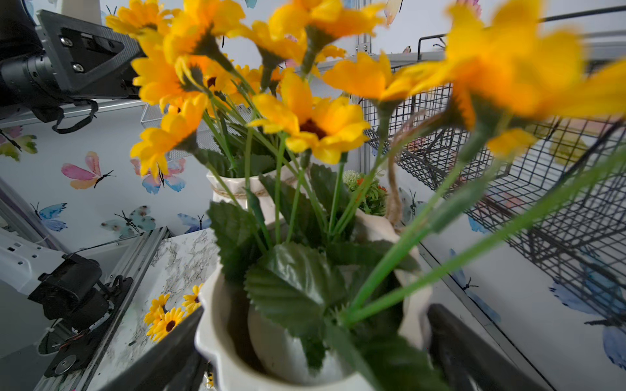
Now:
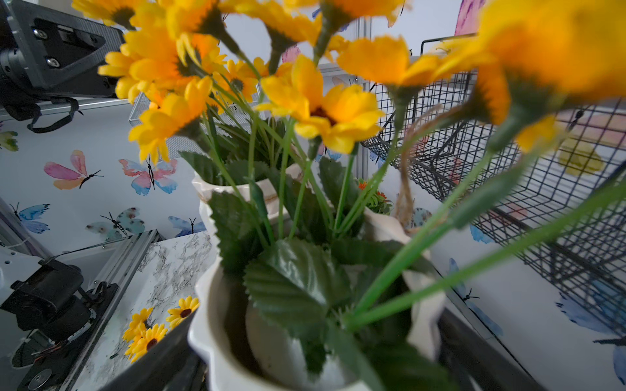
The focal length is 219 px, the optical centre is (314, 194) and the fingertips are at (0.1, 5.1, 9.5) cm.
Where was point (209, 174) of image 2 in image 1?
[221, 168]
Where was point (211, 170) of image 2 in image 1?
[223, 165]
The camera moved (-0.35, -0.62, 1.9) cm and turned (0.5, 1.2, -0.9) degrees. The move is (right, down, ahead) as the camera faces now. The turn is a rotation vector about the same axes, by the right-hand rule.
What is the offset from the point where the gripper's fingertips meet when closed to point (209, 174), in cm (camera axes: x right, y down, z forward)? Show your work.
Same point in image 1: (221, 168)
Lens distortion: small
Without the rotation = (221, 168) rotated by (-0.5, -1.2, 0.9) degrees = (216, 168)
Parallax in x = 216 - 209 = 7 px, too small to triangulate
Depth: about 15.6 cm
Right of the camera = (x - centre x) * depth / focal length = (209 - 314) * 15.6 / 219 = -7.5 cm
Down from the camera = (y - centre y) * depth / focal length = (174 - 194) * 15.6 / 219 = -1.4 cm
Offset = (right, down, depth) - fingertips = (-7.5, -1.4, 15.6) - (0.1, 5.1, 9.5) = (-7.6, -6.5, 6.1) cm
Would closing now pinch that exact spot? no
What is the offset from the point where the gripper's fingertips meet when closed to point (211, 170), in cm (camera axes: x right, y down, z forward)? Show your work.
Same point in image 1: (223, 165)
Lens distortion: small
Without the rotation = (223, 165) rotated by (-0.5, -1.2, 0.9) degrees = (218, 165)
Parallax in x = 218 - 211 = 7 px, too small to triangulate
Depth: about 15.7 cm
Right of the camera = (x - centre x) * depth / focal length = (211 - 314) * 15.7 / 219 = -7.4 cm
Down from the camera = (y - centre y) * depth / focal length = (170 - 194) * 15.7 / 219 = -1.7 cm
Offset = (right, down, depth) - fingertips = (-7.4, -1.7, 15.7) - (0.1, 5.1, 9.5) = (-7.5, -6.8, 6.2) cm
Would closing now pinch that exact spot? no
